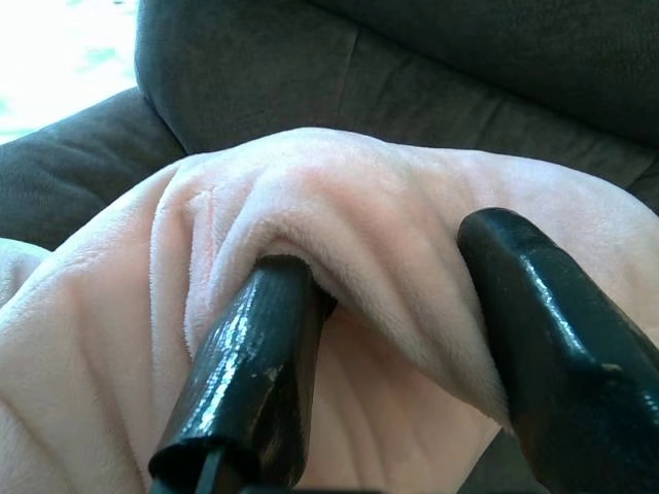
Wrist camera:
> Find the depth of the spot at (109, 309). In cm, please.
9.0
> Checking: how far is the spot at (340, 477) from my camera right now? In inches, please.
3.8
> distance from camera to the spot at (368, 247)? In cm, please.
7.3
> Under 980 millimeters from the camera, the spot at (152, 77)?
Yes
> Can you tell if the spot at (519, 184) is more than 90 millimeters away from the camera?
Yes
